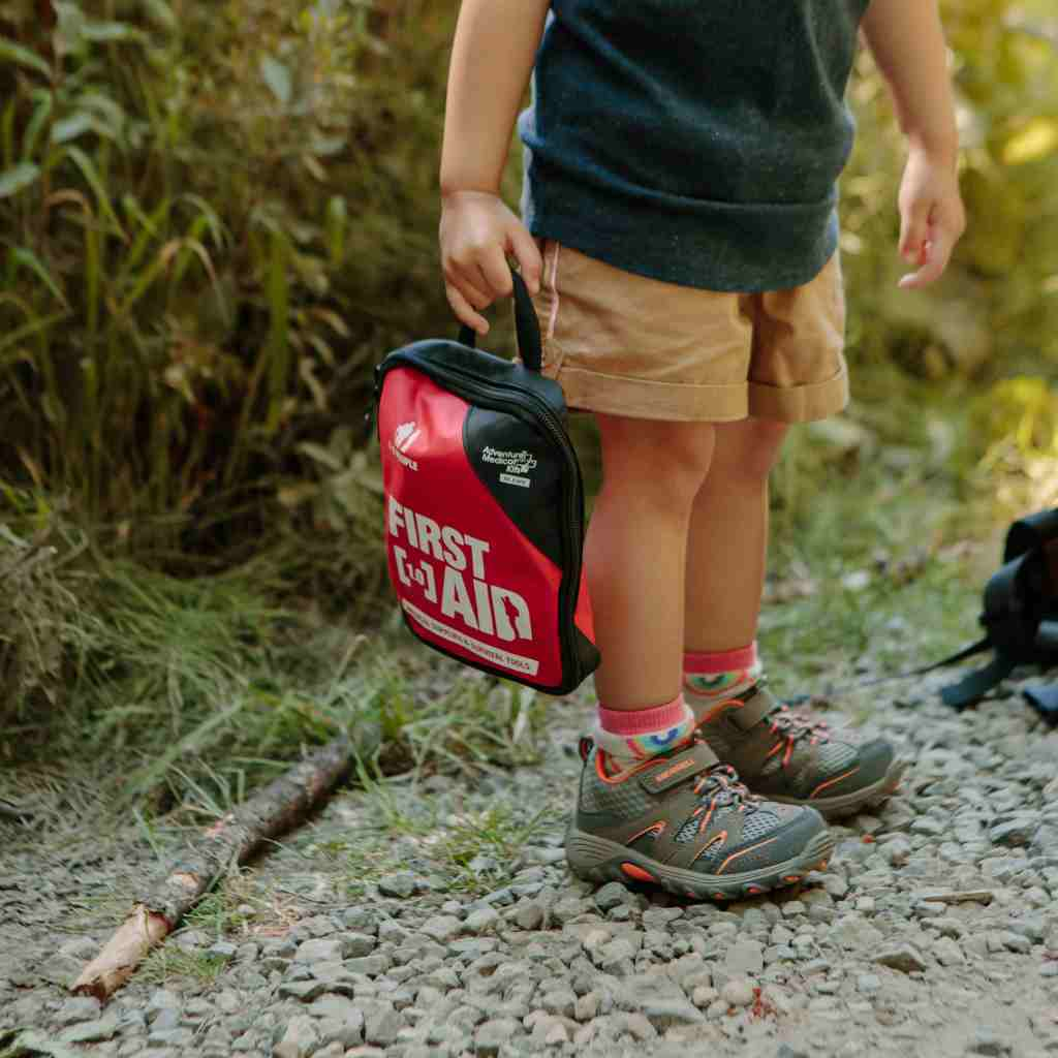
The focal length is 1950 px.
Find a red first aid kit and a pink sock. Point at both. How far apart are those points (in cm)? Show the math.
Red first aid kit: at (486, 508), depth: about 122.3 cm
Pink sock: at (643, 730), depth: about 131.7 cm
Offset in the image plane: about 18.1 cm
Depth offset = 131.7 - 122.3 = 9.4 cm
Straight-line distance = sqrt(offset in the image plane^2 + depth offset^2) = sqrt(18.1^2 + 9.4^2) = 20.4 cm
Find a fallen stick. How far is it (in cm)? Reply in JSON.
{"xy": [214, 863], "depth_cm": 135.6}
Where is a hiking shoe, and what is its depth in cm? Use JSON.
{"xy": [689, 828], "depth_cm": 131.2}
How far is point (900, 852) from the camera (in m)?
1.356
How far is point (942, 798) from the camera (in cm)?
144.8
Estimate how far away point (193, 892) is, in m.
1.319
